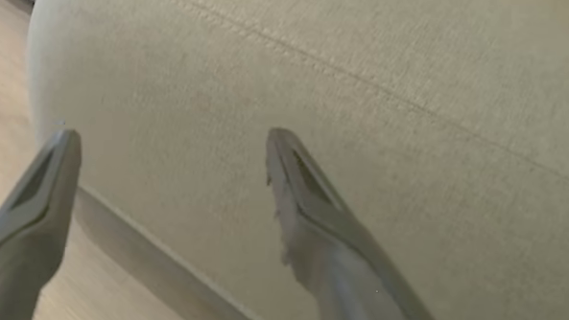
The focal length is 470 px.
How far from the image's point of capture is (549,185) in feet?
0.913

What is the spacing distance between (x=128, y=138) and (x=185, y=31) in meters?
0.107

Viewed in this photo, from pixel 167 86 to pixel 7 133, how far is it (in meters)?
0.406

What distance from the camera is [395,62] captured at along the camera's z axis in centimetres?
29.7

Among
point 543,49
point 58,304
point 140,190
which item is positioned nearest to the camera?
point 543,49

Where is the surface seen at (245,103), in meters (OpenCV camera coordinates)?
(-0.026, -0.037, 0.305)

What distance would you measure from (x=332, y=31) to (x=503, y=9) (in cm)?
13.0

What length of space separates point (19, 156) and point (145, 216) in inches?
11.46

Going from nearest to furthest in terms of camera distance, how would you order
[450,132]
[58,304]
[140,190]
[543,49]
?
[450,132] < [543,49] < [140,190] < [58,304]

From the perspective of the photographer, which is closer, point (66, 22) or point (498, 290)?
point (498, 290)

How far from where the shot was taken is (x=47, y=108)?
1.328 ft

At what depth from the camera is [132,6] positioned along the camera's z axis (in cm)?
32.4

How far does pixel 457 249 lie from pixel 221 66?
174mm

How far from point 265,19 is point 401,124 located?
108 millimetres

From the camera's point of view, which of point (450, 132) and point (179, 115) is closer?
point (450, 132)

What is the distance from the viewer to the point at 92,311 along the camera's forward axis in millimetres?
480

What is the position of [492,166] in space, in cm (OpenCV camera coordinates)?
(10.9, 0.2, 28.0)

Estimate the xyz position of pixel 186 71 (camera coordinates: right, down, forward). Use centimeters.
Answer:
(-6.7, -6.1, 31.5)

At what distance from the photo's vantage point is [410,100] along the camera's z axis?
0.287 meters

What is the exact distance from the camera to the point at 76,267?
1.652 feet

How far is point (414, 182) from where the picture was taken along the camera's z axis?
28.7 centimetres

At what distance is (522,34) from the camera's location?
33.1cm
